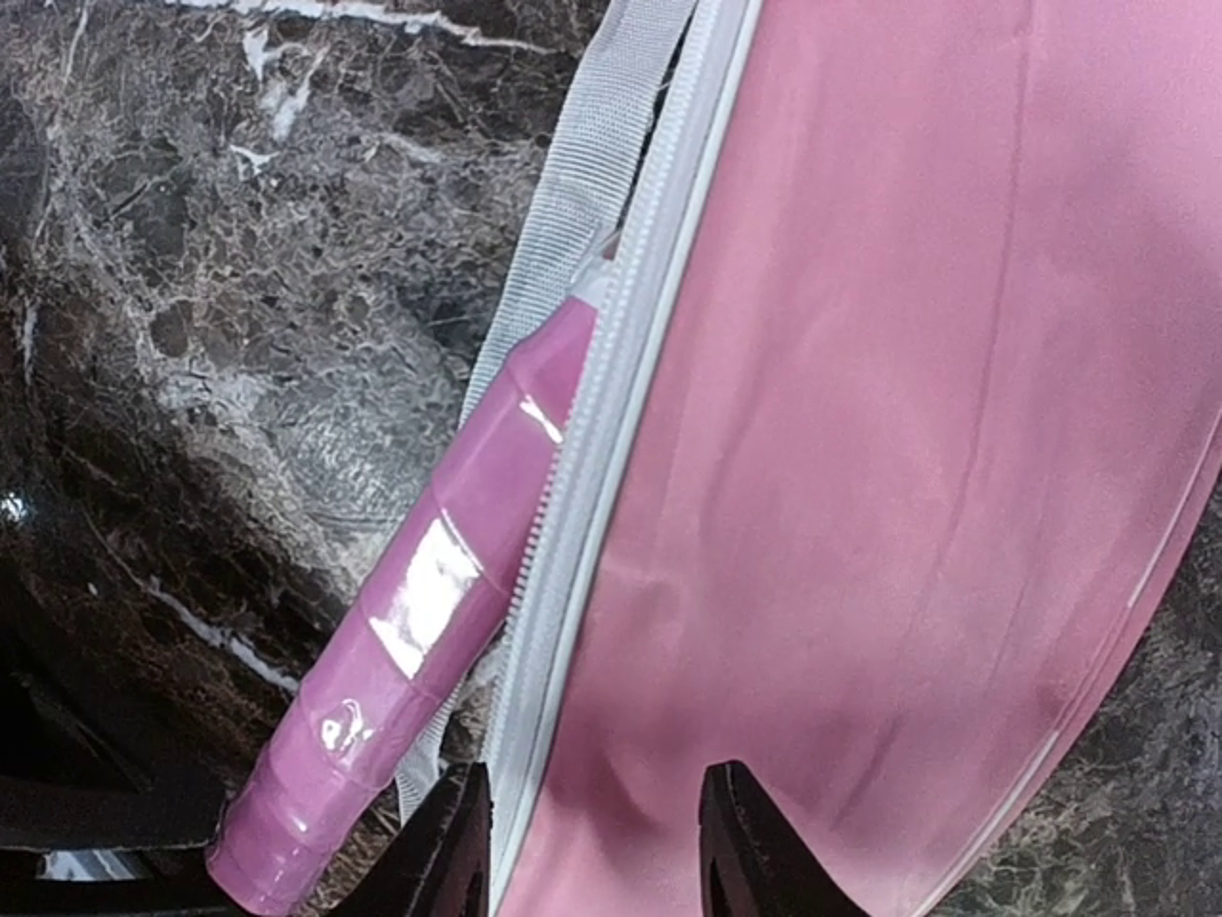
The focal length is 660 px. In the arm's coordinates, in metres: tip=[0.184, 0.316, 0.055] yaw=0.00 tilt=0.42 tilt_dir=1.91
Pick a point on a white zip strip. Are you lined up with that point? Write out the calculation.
White zip strip: at (663, 218)
Going straight down, the gripper lands at: (617, 715)
Offset right in the image ≈ 0.010 m
Offset up in the image ≈ 0.092 m
Image right, in the arm's axes = (cos(yaw), sin(yaw)) = (cos(0.00), sin(0.00)) = (1.000, 0.000)
Image up, in the arm's axes = (-sin(yaw), cos(yaw)) = (0.000, 1.000)
Move = offset right · image right + offset up · image up = 0.010 · (1.000, 0.000) + 0.092 · (0.000, 1.000) = (0.010, 0.092) m
Target = tip + move = (0.184, 0.316) + (0.010, 0.092) = (0.194, 0.408) m
Length of the move = √(0.010² + 0.092²) = 0.093 m
Lined up (within 0.02 m)? 0.093 ≥ 0.02, so no
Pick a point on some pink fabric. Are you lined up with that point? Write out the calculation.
Pink fabric: at (927, 457)
Going straight down, the gripper lands at: (617, 715)
Offset right in the image ≈ 0.059 m
Offset up in the image ≈ 0.051 m
Image right, in the arm's axes = (cos(yaw), sin(yaw)) = (cos(0.00), sin(0.00)) = (1.000, 0.000)
Image up, in the arm's axes = (-sin(yaw), cos(yaw)) = (0.000, 1.000)
Move = offset right · image right + offset up · image up = 0.059 · (1.000, 0.000) + 0.051 · (0.000, 1.000) = (0.059, 0.051) m
Target = tip + move = (0.184, 0.316) + (0.059, 0.051) = (0.243, 0.367) m
Length of the move = √(0.059² + 0.051²) = 0.078 m
Lined up (within 0.02 m)? 0.078 ≥ 0.02, so no
